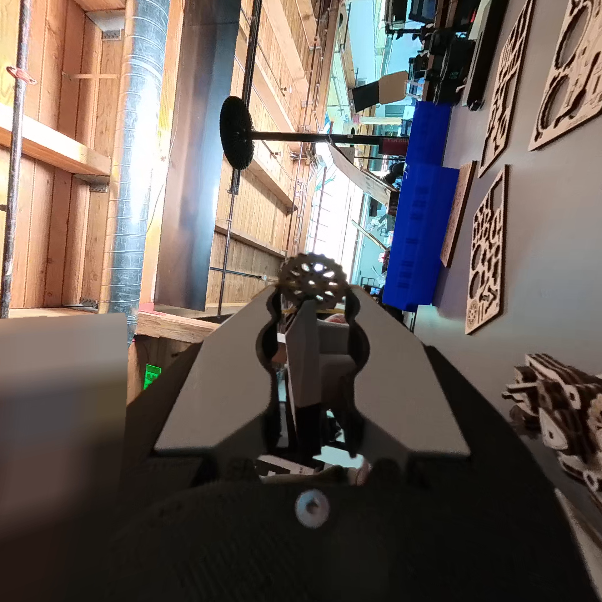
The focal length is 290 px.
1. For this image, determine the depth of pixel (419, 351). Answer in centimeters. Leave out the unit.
8.8
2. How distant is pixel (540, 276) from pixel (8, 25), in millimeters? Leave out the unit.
3294
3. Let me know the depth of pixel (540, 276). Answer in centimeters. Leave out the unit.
19.5
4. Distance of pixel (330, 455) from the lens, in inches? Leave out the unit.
20.0
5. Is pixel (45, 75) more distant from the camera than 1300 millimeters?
yes
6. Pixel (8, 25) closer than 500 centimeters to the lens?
yes
